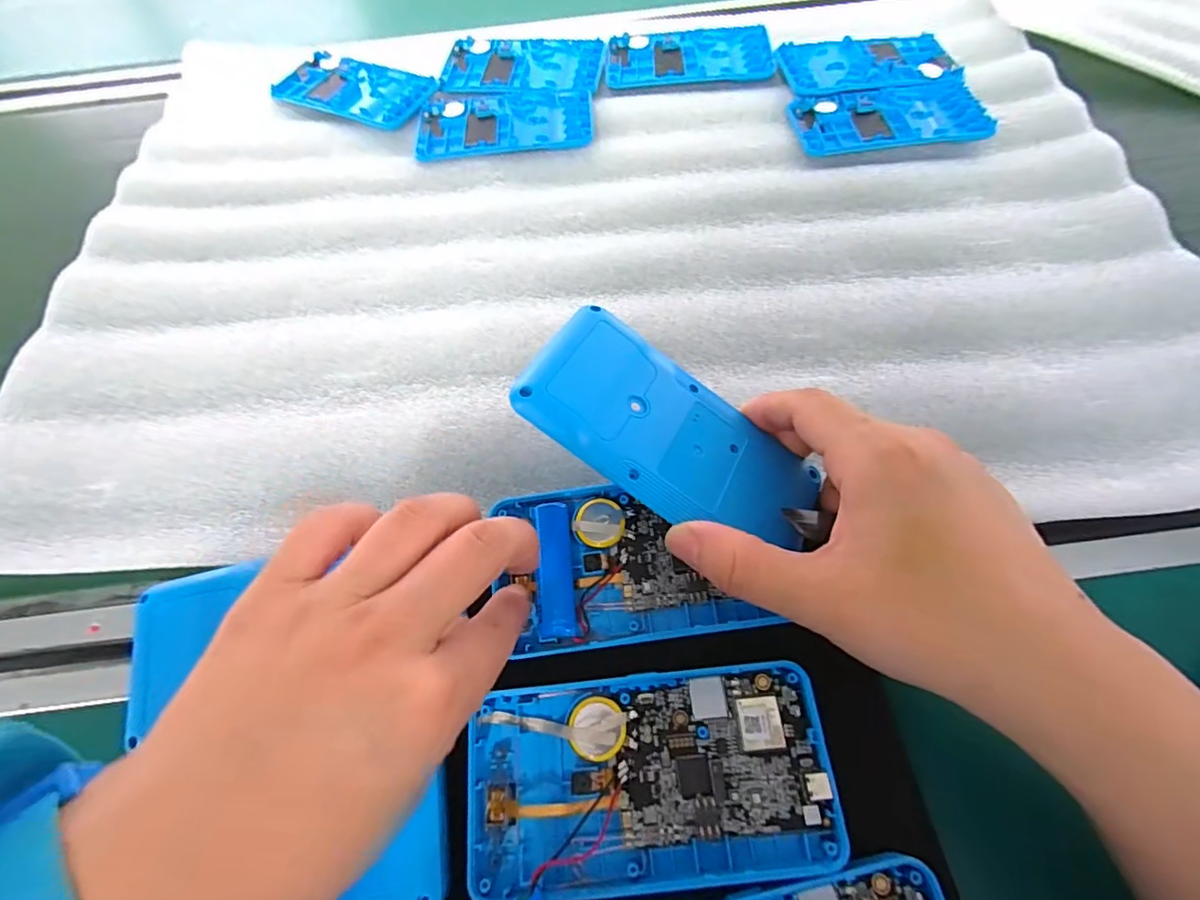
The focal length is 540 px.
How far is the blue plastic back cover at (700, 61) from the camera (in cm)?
39.3
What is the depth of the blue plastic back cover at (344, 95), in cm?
39.3
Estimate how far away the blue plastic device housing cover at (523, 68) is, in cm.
39.2
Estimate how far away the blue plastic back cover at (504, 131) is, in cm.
36.4
